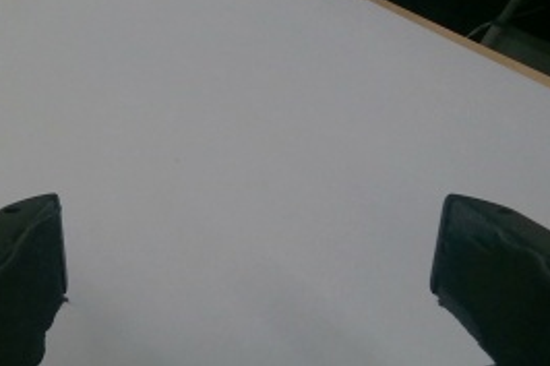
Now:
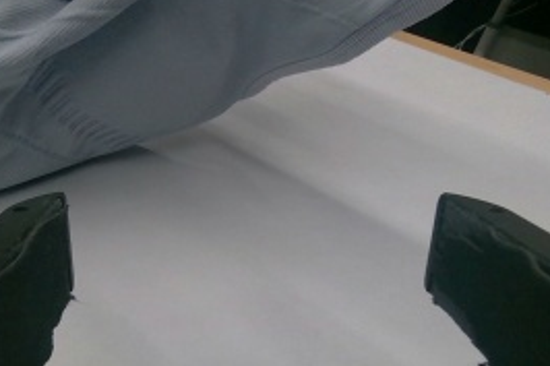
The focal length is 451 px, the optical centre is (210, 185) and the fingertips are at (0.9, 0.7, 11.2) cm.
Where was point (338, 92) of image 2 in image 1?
[341, 78]
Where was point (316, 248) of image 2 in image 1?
[320, 239]
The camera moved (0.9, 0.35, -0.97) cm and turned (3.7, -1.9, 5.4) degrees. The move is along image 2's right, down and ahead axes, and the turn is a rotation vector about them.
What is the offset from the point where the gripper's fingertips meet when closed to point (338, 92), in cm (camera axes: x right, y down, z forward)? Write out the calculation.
Match in image 1: (341, 78)
Lens distortion: small
Without the rotation = (341, 78) rotated by (-3.7, 1.9, -5.4) degrees = (346, 95)
Disparity in x = 346 - 338 = 8 px, too small to triangulate
Depth by eye: about 33.8 cm
Right of the camera = (x - centre x) * depth / focal length = (338 - 210) * 33.8 / 451 = 9.6 cm
Down from the camera = (y - centre y) * depth / focal length = (92 - 185) * 33.8 / 451 = -7.0 cm
From the fingertips = (right, down, depth) - fingertips = (9.6, -7.0, 33.8) - (0.9, 0.7, 11.2) = (8.7, -7.7, 22.6) cm
Would the fingertips close on that exact spot? no
